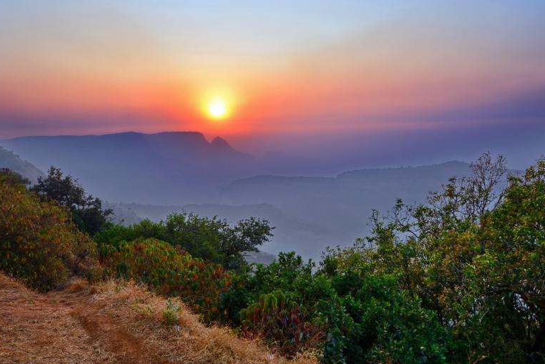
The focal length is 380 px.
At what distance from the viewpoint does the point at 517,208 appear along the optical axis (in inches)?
497

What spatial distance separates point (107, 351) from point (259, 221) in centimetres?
2670

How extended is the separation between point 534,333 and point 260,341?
30.9ft

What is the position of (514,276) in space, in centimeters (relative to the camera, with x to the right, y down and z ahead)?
(621, 243, 989)

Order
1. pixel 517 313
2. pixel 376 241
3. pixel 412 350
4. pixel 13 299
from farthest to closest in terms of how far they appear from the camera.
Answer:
pixel 376 241, pixel 517 313, pixel 13 299, pixel 412 350

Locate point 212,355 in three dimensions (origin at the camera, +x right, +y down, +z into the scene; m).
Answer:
(-1.01, 2.89, 6.33)

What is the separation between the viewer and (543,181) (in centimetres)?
1356

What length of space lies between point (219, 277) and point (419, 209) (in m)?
12.5

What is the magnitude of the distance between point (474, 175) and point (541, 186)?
11.2m

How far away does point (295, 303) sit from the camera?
7.88m

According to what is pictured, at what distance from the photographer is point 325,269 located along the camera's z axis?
38.4 feet

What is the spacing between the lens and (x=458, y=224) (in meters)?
14.9

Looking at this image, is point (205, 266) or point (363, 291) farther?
point (205, 266)

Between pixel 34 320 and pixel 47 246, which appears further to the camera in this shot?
pixel 47 246

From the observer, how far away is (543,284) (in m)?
9.68

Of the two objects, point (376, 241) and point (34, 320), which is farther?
point (376, 241)

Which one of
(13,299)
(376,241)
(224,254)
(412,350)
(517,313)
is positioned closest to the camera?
(412,350)

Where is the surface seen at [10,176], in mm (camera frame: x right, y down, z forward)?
(-15085, -317, 21662)

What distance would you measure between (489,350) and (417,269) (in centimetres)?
359

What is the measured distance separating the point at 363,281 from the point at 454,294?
3635 millimetres

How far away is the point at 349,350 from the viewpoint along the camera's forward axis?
7356 mm

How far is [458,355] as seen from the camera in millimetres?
9094

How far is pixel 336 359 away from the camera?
6859mm
